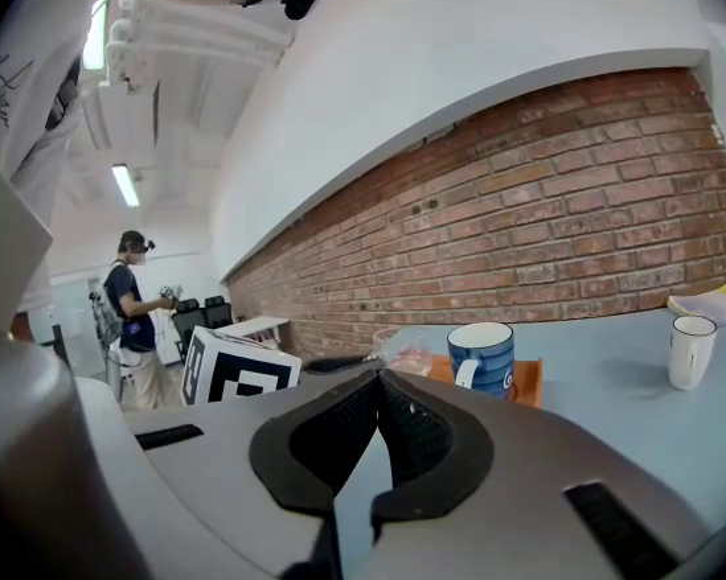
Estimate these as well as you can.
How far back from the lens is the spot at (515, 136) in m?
0.386
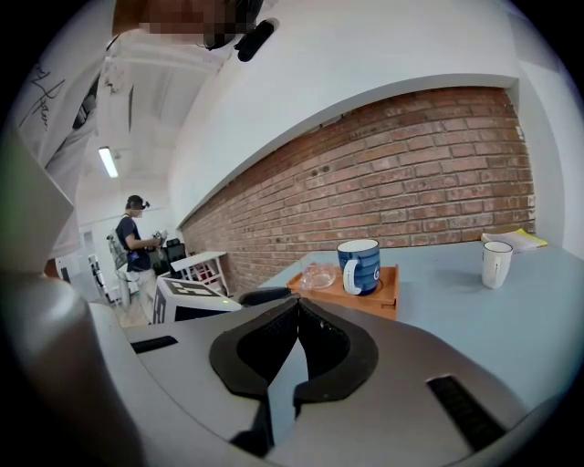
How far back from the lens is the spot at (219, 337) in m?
0.054
